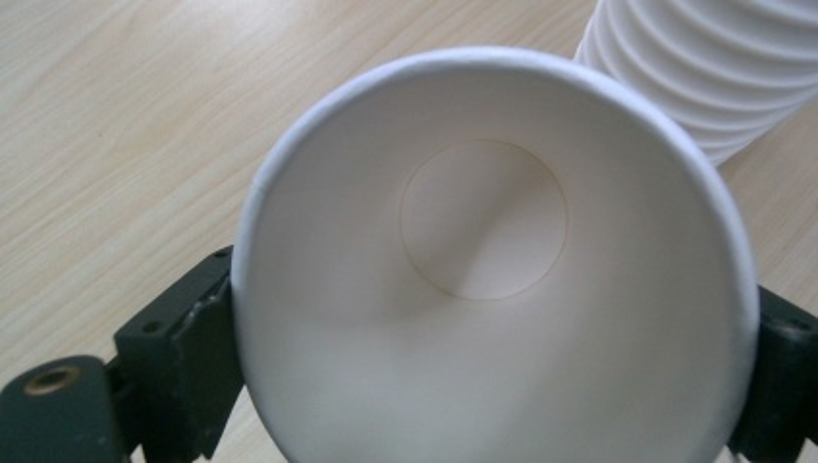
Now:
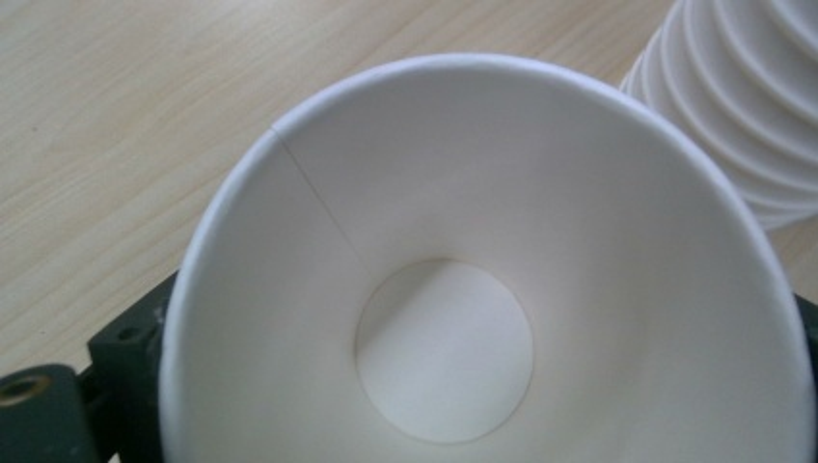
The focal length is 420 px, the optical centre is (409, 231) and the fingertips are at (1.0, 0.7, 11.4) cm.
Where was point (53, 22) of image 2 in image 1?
[108, 51]
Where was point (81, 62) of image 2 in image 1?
[133, 81]
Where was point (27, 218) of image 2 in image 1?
[100, 204]
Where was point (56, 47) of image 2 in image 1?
[113, 70]
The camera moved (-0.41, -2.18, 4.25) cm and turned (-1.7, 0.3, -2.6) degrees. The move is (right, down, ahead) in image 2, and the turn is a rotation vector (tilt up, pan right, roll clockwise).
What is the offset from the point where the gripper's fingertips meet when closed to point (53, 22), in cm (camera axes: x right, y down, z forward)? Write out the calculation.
Same point in image 1: (108, 51)
Lens distortion: small
Corrected for the turn = (108, 51) rotated by (1.7, -0.3, 2.6) degrees = (109, 21)
Shift in x = 109 − 53 = 56 px
Pixels from centre = 109 − 409 = -300 px
Depth = (focal length × move right − pixels from centre × move ahead) ÷ shift = (420 × (-0.41) − (-300) × 4.25) ÷ 56 = (-172.2 − (-1275)) ÷ 56 = 1102.8 ÷ 56 = 19.7 cm
Right of the camera ≈ -16.8 cm
Down from the camera ≈ -9.9 cm
From the fingertips = (right, down, depth) − fingertips = (-16.8, -9.9, 19.7) − (1.0, 0.7, 11.4) = (-17.8, -10.6, 8.3) cm
If I closed now, would that point be between the fingertips? no
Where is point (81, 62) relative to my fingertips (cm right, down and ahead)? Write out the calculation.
Same point in image 1: (133, 81)
Lens distortion: small
Corrected for the turn = (133, 81) rotated by (1.7, -0.3, 2.6) degrees = (134, 54)
Shift in x = 134 − 81 = 53 px
Pixels from centre = 134 − 409 = -275 px
Depth = (focal length × move right − pixels from centre × move ahead) ÷ shift = (420 × (-0.41) − (-275) × 4.25) ÷ 53 = (-172.2 − (-1168.75)) ÷ 53 = 996.55 ÷ 53 = 18.8 cm
Right of the camera ≈ -14.8 cm
Down from the camera ≈ -7.7 cm
From the fingertips = (right, down, depth) − fingertips = (-14.8, -7.7, 18.8) − (1.0, 0.7, 11.4) = (-15.8, -8.4, 7.4) cm
If I closed now, would that point be between the fingertips? no
